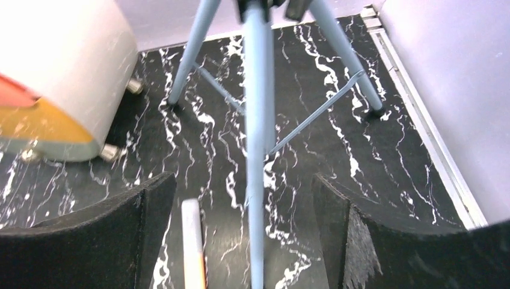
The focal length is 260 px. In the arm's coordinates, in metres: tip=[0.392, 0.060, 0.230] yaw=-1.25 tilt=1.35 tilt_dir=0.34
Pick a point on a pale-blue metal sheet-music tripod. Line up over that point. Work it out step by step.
Pale-blue metal sheet-music tripod: at (263, 82)
Going straight down, the gripper lands at: (254, 209)
Error right in the picture ~ 0.015 m
Error up in the picture ~ 0.052 m
Picture right, in the arm's axes = (cos(yaw), sin(yaw)) = (cos(-1.25), sin(-1.25)) = (0.315, -0.949)
Picture up, in the arm's axes = (-sin(yaw), cos(yaw)) = (0.949, 0.315)
Move = error right * picture right + error up * picture up = 0.015 * (0.315, -0.949) + 0.052 * (0.949, 0.315) = (0.054, 0.002) m
Goal = tip + move = (0.392, 0.060) + (0.054, 0.002) = (0.446, 0.062) m
Distance to move = sqrt(0.054**2 + 0.002**2) = 0.054 m
Lined up before the move (within 0.02 m)? 0.054 >= 0.02, so no
